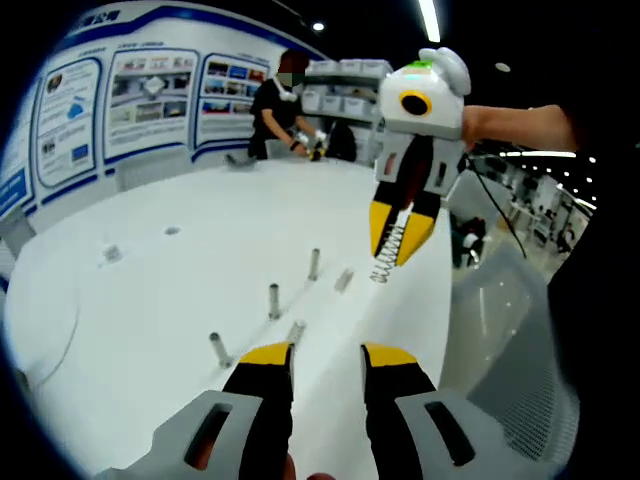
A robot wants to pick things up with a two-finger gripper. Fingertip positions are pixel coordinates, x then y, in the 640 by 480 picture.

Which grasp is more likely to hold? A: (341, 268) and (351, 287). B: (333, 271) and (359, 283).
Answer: B

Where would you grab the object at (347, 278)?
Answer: [[334, 276], [354, 284]]

